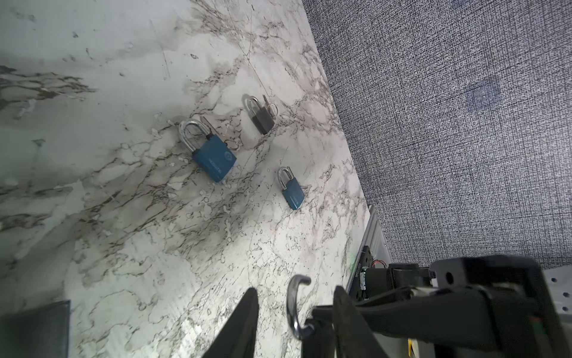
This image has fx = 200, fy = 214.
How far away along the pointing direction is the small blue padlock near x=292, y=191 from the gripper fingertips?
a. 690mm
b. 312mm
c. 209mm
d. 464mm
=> c
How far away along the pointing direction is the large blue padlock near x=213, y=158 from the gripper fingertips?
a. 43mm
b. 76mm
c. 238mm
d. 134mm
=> d
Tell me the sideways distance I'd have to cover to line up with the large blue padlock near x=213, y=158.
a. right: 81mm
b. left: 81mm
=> b
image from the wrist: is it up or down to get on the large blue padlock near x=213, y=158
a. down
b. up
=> b
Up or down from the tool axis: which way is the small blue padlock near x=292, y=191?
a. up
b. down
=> b
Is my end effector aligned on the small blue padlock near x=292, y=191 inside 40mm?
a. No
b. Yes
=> a
